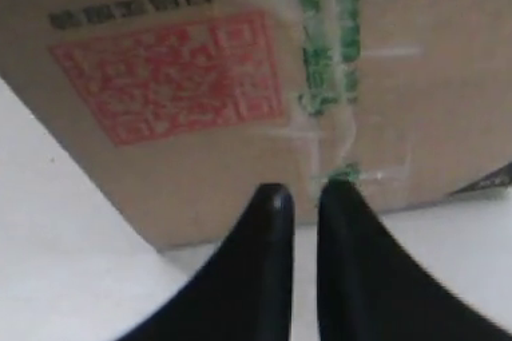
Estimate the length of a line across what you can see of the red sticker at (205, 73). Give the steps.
Actual size ≈ 4.3 cm
Edges: (79, 97), (275, 61)
Size in the image = √((275 − 79)² + (97 − 61)²) = 199 px
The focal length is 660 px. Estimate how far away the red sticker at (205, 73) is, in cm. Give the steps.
Distance = focal length × actual size / size in the image = 660 × 4.3 / 199 = 14.3 cm
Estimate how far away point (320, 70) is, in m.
0.149
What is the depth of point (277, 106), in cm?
16.0
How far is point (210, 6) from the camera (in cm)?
12.5
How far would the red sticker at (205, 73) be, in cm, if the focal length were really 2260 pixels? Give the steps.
Distance = focal length × actual size / size in the image = 2260 × 4.3 / 199 = 48.8 cm
